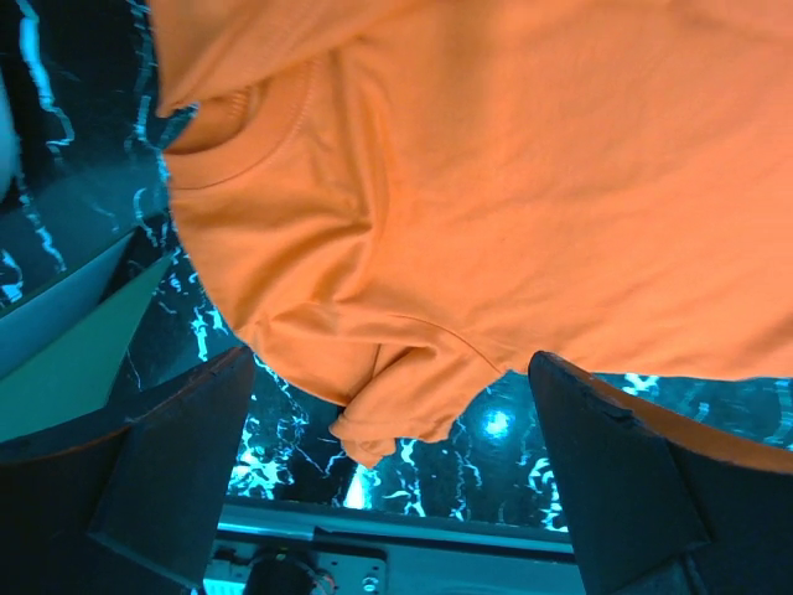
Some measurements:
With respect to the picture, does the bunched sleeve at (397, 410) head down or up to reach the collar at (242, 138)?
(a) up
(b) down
a

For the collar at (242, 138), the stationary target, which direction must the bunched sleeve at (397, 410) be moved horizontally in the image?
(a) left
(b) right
a

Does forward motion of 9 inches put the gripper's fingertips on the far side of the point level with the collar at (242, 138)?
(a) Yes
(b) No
a

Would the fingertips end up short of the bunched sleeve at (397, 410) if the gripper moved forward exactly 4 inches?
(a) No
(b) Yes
a

